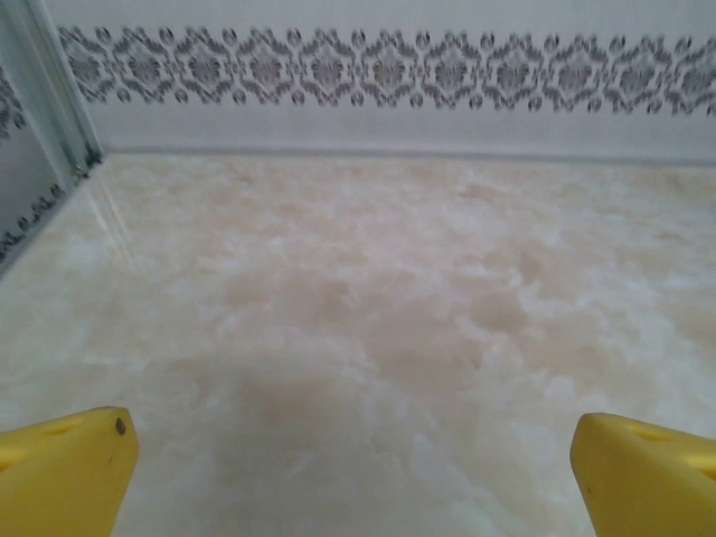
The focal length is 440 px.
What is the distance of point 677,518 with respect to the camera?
0.216ft

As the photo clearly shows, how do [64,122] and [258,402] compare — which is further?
[64,122]

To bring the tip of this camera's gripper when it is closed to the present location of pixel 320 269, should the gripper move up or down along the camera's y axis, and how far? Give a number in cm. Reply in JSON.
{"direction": "up", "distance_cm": 3.7}

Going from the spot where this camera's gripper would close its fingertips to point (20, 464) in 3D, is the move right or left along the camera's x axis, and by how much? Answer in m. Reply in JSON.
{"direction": "left", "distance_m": 0.051}

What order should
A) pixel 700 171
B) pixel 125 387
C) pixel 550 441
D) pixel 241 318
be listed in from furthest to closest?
pixel 700 171, pixel 241 318, pixel 125 387, pixel 550 441

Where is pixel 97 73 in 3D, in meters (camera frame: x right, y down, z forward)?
(-0.252, -0.198, 0.433)

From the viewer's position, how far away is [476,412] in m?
0.242

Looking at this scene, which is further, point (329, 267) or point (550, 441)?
point (329, 267)

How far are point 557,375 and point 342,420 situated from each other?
0.130m

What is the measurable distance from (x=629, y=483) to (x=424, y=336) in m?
0.203

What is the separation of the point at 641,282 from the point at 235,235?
0.308 meters

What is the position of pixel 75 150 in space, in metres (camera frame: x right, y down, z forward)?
(-0.290, -0.128, 0.459)

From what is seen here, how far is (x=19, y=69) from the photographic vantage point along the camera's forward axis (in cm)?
39.8

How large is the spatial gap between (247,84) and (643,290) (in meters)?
0.391

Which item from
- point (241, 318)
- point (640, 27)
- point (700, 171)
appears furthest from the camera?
point (700, 171)

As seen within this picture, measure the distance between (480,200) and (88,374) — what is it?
1.068 ft

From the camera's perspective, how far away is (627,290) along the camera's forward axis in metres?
0.310

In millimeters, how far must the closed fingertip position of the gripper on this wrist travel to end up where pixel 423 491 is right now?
141

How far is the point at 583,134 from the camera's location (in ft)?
1.505

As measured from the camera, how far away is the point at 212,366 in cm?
26.4

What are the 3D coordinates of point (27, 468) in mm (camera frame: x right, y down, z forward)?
(-49, 30, 66)

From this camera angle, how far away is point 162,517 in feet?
0.662

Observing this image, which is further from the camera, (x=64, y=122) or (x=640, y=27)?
(x=64, y=122)

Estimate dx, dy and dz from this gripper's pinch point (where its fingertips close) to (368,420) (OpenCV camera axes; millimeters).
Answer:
(9, 46, 144)

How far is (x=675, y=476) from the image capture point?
0.217ft

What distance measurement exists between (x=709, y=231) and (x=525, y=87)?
0.676 feet

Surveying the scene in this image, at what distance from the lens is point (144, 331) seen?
0.928 feet
